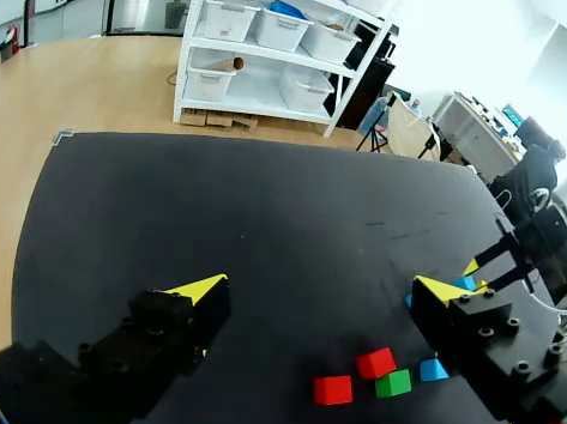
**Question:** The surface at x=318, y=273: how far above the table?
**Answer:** 0.00 m

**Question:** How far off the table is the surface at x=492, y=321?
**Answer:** 0.23 m

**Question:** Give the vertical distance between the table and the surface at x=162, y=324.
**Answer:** 0.19 m

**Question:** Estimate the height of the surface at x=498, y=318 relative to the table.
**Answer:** 0.23 m

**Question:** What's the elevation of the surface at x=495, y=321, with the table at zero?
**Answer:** 0.23 m

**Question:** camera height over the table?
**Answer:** 0.27 m

